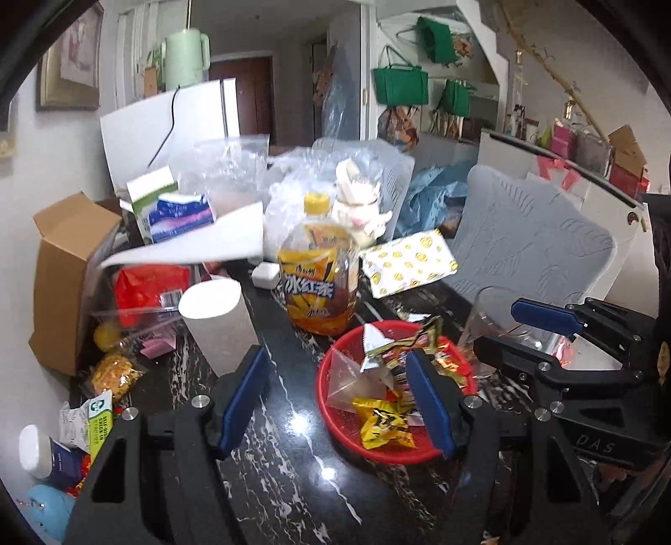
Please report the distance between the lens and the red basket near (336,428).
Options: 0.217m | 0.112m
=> 0.217m
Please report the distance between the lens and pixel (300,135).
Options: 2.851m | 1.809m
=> 2.851m
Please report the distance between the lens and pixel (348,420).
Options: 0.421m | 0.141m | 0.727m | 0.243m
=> 0.243m
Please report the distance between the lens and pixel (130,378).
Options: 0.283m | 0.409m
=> 0.283m
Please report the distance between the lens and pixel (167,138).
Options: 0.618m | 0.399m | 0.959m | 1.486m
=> 0.618m
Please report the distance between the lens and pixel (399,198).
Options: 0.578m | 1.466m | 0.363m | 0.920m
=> 0.578m
